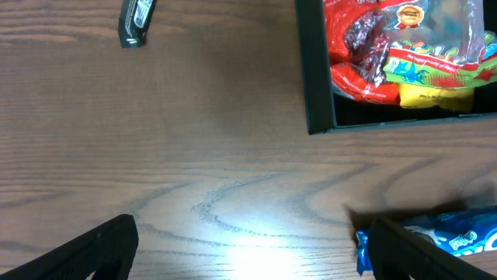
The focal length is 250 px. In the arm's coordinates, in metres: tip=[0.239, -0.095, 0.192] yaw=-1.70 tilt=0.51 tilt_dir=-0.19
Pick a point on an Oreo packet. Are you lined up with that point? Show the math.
Oreo packet: pixel (460, 232)
Where the gripper would land: (243, 179)
Gap right in the picture ≈ 0.227 m
Gap up in the picture ≈ -0.049 m
Picture right, in the arm's axes = (cos(yaw), sin(yaw)) = (cos(-1.70), sin(-1.70)) = (-0.129, -0.992)
Picture up, in the arm's axes = (-sin(yaw), cos(yaw)) = (0.992, -0.129)
Move = gap right × picture right + gap up × picture up = 0.227 × (-0.129, -0.992) + (-0.049) × (0.992, -0.129) = (-0.078, -0.219) m
New position = tip + move = (0.239, -0.095) + (-0.078, -0.219) = (0.161, -0.314) m
Distance to move = √((-0.078)² + (-0.219)²) = 0.232 m
Lined up (within 0.02 m)? 0.232 ≥ 0.02, so no
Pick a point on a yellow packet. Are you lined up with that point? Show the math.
Yellow packet: pixel (420, 97)
Where the gripper would land: (243, 179)
Gap right in the picture ≈ 0.180 m
Gap up in the picture ≈ 0.089 m
Picture right, in the arm's axes = (cos(yaw), sin(yaw)) = (cos(-1.70), sin(-1.70)) = (-0.129, -0.992)
Picture up, in the arm's axes = (-sin(yaw), cos(yaw)) = (0.992, -0.129)
Move = gap right × picture right + gap up × picture up = 0.180 × (-0.129, -0.992) + 0.089 × (0.992, -0.129) = (0.065, -0.190) m
New position = tip + move = (0.239, -0.095) + (0.065, -0.190) = (0.304, -0.285) m
Distance to move = √(0.065² + (-0.190)²) = 0.201 m
Lined up (within 0.02 m)? 0.201 ≥ 0.02, so no
